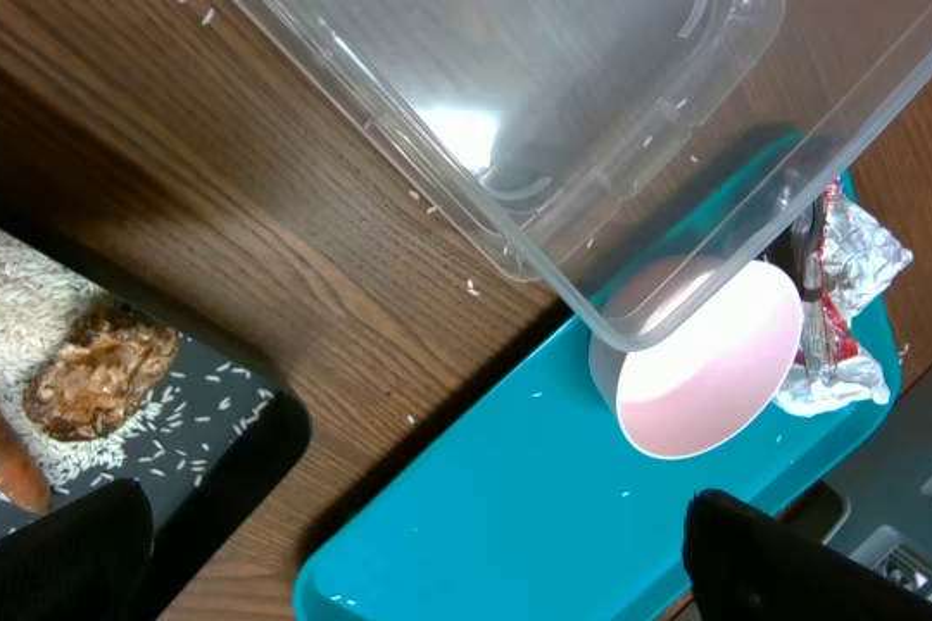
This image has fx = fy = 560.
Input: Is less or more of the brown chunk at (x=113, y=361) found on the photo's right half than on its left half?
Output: less
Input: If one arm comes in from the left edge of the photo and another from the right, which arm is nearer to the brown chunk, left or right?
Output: left
